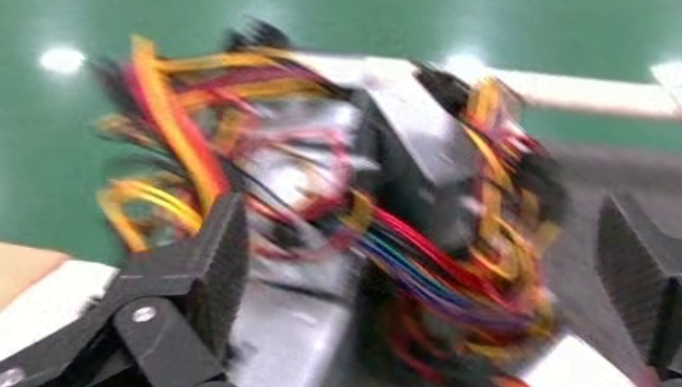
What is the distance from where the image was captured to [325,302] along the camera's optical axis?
290mm

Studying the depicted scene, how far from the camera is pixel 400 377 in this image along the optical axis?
0.35 m

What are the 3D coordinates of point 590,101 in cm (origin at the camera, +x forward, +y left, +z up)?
(53.2, -21.3, 7.8)

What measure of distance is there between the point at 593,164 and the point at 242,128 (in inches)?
11.93

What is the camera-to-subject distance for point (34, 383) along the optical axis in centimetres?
9.5

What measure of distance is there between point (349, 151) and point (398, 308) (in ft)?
0.34

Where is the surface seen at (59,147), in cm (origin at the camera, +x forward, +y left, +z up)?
(50.9, 21.8, 3.6)

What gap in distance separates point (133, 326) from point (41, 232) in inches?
15.09

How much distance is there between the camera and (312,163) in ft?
1.04

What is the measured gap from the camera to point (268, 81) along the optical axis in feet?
1.19

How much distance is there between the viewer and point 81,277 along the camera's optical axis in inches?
16.39

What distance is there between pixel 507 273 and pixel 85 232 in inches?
11.62

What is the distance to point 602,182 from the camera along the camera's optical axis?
486 mm

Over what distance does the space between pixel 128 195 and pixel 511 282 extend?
0.566 feet

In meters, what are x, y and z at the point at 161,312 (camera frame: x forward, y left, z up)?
(0.108, 0.029, -0.020)

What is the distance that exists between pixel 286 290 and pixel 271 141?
0.08 metres

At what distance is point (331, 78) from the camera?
36.2cm

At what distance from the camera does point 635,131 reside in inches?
21.09
